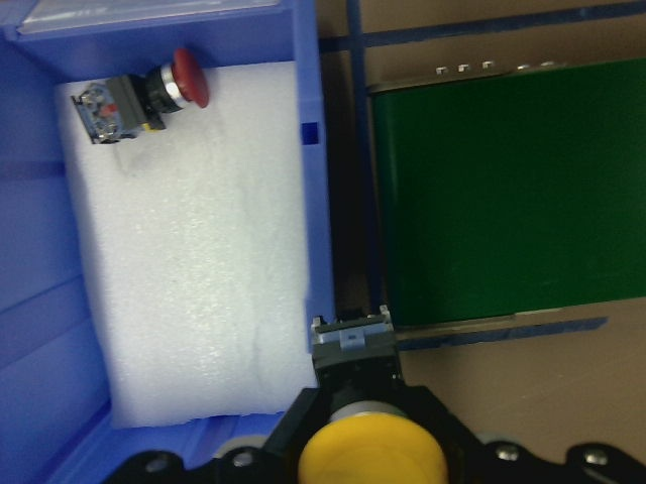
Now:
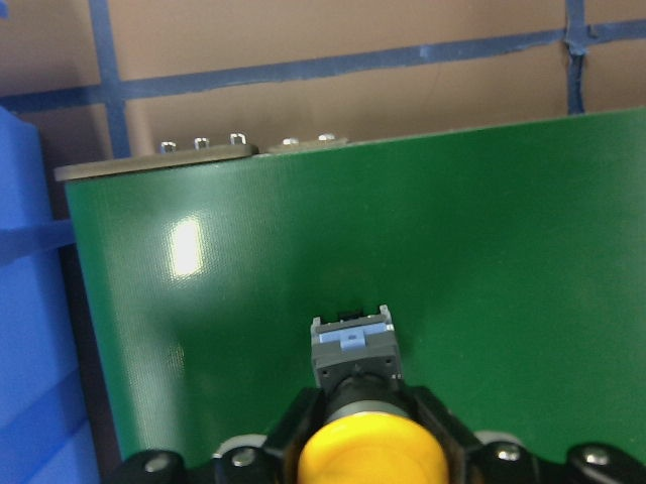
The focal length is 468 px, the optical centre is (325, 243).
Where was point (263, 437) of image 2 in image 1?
on the gripper
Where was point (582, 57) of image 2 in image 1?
out of view
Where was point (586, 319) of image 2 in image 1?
out of view
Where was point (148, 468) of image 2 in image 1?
on the gripper
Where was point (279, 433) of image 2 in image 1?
on the gripper
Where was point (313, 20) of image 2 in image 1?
out of view
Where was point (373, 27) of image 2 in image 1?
out of view
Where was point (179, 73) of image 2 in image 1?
[406, 27]
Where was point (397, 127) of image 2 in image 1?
hidden
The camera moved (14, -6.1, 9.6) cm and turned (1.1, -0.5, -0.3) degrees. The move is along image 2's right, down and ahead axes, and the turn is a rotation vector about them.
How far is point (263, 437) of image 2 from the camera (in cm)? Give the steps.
In image 1: it moves with the camera, so can't triangulate
Depth: about 12.5 cm
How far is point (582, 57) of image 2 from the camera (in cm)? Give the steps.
In image 1: out of view, so can't triangulate
Depth: about 24.4 cm
